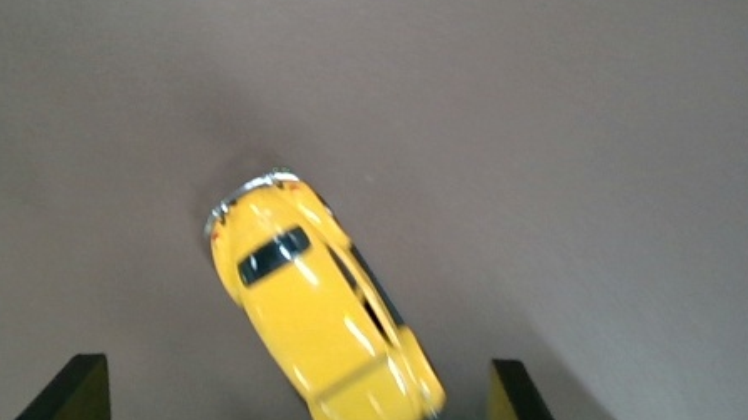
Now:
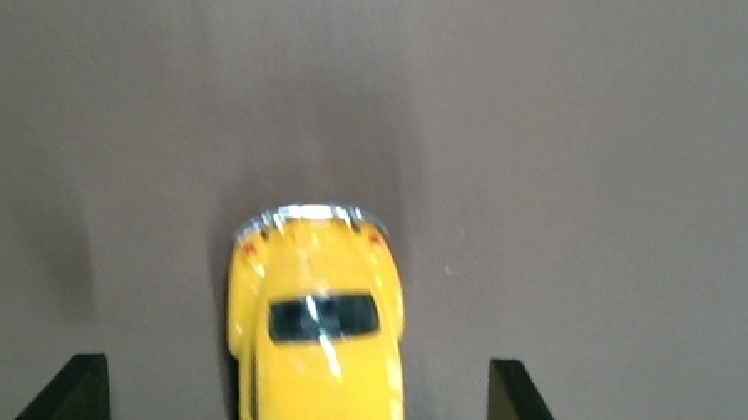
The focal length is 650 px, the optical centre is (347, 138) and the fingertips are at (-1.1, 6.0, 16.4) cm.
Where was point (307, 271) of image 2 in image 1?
[252, 231]
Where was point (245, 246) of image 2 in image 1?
[214, 234]
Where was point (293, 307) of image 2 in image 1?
[250, 259]
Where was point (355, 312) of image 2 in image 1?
[290, 244]
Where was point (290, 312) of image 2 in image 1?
[249, 263]
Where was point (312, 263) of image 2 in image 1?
[254, 224]
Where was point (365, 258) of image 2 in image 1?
[290, 203]
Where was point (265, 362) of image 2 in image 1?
[250, 304]
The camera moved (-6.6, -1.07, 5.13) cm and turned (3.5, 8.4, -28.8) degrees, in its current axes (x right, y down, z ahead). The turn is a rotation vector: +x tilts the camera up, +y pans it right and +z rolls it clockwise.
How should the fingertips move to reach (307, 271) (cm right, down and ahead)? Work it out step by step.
In image 1: (252, 231)
Lens distortion: small
Corrected for the turn = (252, 231) rotated by (-3.5, -8.4, 28.8) degrees = (109, 190)
Disparity in x = 109 - 307 = -198 px
Pixels from centre = 109 - 347 = -238 px
Depth = (focal length * move right - pixels from centre * move ahead) / disparity = (650 * (-6.6) - (-238) * 5.13) / (-198) = (-4290 - (-1220.94)) / (-198) = -3069.06 / (-198) = 15.5 cm
Right of the camera = (x - centre x) * depth / focal length = (307 - 347) * 15.5 / 650 = -1.0 cm
Down from the camera = (y - centre y) * depth / focal length = (271 - 138) * 15.5 / 650 = 3.2 cm
From the fingertips = (right, down, depth) - fingertips = (-1.0, 3.2, 15.5) - (-1.1, 6.0, 16.4) = (0.1, -2.8, -0.9) cm
Between the fingers? no
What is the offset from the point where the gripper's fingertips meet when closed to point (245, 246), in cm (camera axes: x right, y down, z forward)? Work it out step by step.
In image 1: (214, 234)
Lens distortion: small
Corrected for the turn = (214, 234) rotated by (-3.5, -8.4, 28.8) degrees = (71, 174)
Disparity in x = 71 - 245 = -174 px
Pixels from centre = 71 - 347 = -276 px
Depth = (focal length * move right - pixels from centre * move ahead) / disparity = (650 * (-6.6) - (-276) * 5.13) / (-174) = (-4290 - (-1415.88)) / (-174) = -2874.12 / (-174) = 16.5 cm
Right of the camera = (x - centre x) * depth / focal length = (245 - 347) * 16.5 / 650 = -2.6 cm
Down from the camera = (y - centre y) * depth / focal length = (246 - 138) * 16.5 / 650 = 2.7 cm
From the fingertips = (right, down, depth) - fingertips = (-2.6, 2.7, 16.5) - (-1.1, 6.0, 16.4) = (-1.5, -3.3, 0.1) cm
Between the fingers? no
